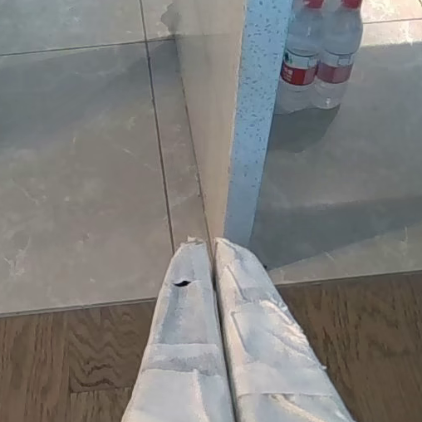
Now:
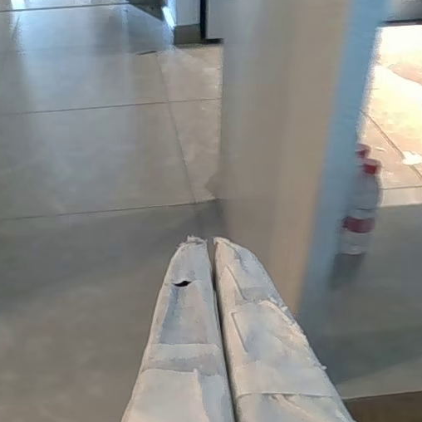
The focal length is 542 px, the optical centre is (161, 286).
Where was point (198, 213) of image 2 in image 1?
[151, 53]
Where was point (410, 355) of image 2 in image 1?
[369, 233]
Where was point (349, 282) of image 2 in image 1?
[315, 144]
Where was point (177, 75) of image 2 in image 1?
out of view
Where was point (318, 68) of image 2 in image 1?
out of view
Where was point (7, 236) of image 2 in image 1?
out of view
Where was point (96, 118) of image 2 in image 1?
out of view
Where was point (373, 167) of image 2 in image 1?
out of view
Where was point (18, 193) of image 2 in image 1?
out of view
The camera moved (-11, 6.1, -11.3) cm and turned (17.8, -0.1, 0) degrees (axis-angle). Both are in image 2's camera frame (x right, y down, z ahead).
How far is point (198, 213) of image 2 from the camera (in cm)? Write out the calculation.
Match in image 1: (151, 53)
Lens distortion: small
Without the rotation = (151, 53) rotated by (-17.8, 0.1, 0) degrees = (153, 234)
Shift in x = 153 - 198 = -45 px
Pixels from centre = 153 - 161 = -8 px
Depth = (focal length * move right - pixels from centre * move ahead) / shift = (542 * (-11) - (-8) * (-11.3)) / (-45) = (-5962 - 90.4) / (-45) = -6052.4 / (-45) = 134.5 cm
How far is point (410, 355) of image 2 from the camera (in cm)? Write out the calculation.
Match in image 1: (369, 233)
Lens distortion: small
Without the rotation = (369, 233) rotated by (-17.8, 0.1, 0) degrees = (374, 403)
Shift in y = 403 - 355 = 48 px
Pixels from centre = 403 - 286 = 117 px
Depth = (focal length * move down - pixels from centre * move ahead) / shift = (542 * 6.1 - 117 * (-11.3)) / 48 = (3306.2 - (-1322.1)) / 48 = 4628.3 / 48 = 96.4 cm
